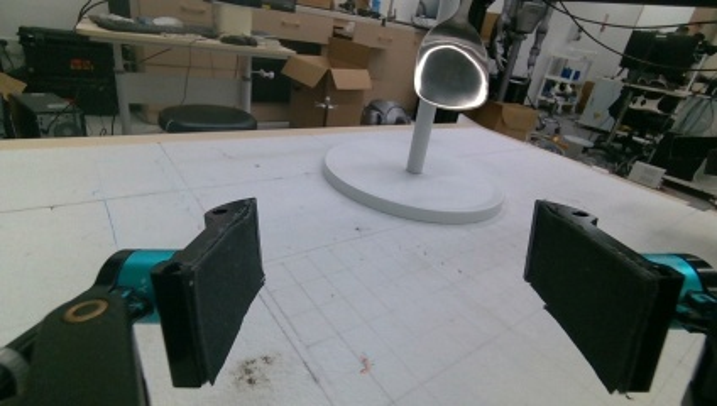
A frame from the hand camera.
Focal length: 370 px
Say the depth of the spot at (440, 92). 14.3 in
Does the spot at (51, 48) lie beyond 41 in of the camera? yes
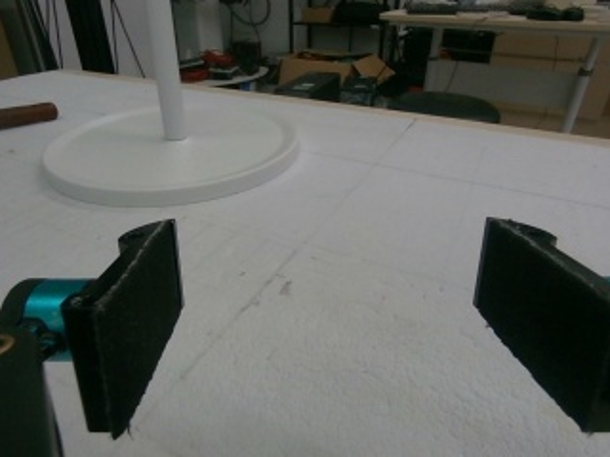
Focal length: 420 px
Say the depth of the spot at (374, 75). 105.3 in
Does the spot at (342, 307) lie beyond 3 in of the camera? yes
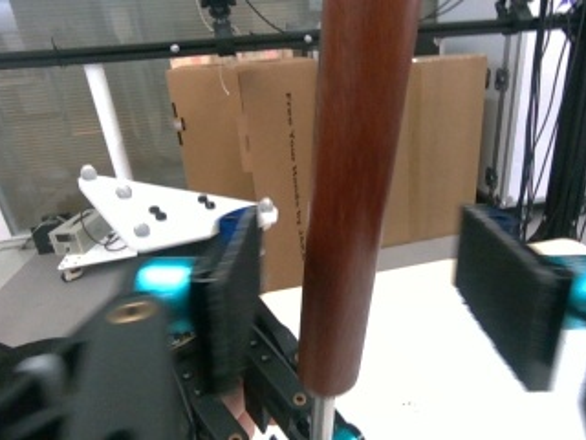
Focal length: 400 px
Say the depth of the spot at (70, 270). 80.4 in
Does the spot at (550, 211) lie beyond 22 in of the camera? yes
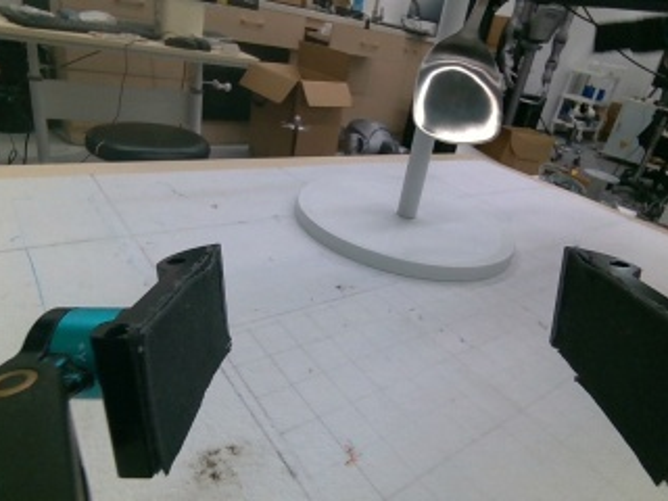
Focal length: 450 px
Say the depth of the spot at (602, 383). 3.4 in
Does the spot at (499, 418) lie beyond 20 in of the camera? no
